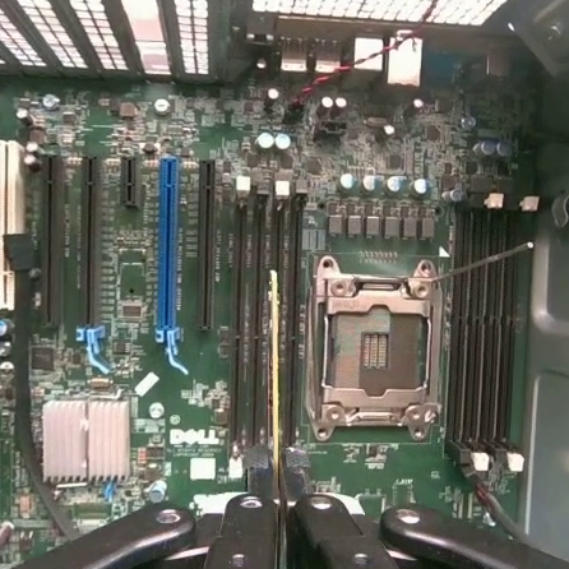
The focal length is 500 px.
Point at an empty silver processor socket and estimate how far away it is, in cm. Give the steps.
Location: (373, 351)
Endpoints: (372, 426), (374, 276)
Span in pixels = sqrt((374 - 372)^2 + (426 - 276)^2) = 150 px
Actual span: about 8.3 cm
Distance = focal length * actual span / span in pixels = 500 * 8.3 / 150 = 27.7 cm
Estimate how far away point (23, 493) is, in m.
0.274
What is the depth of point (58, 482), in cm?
26.8
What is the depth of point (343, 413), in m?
0.278
